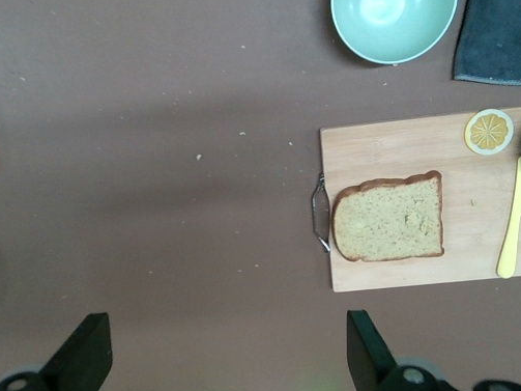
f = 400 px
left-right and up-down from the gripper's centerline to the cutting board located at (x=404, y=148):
0.203 m to the right; 0.048 m up
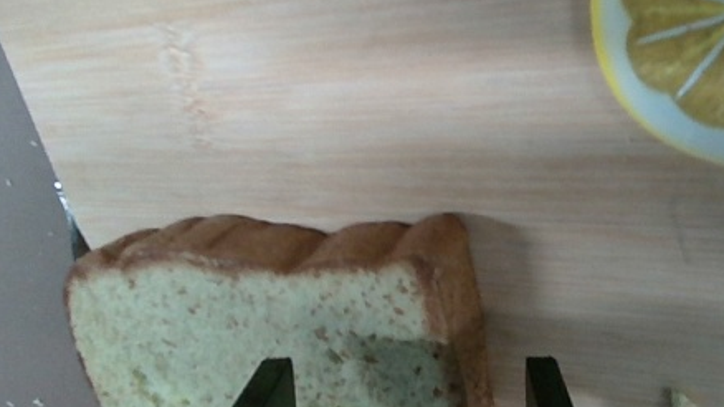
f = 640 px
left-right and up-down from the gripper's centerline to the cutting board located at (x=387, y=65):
0.004 m to the left; 0.081 m up
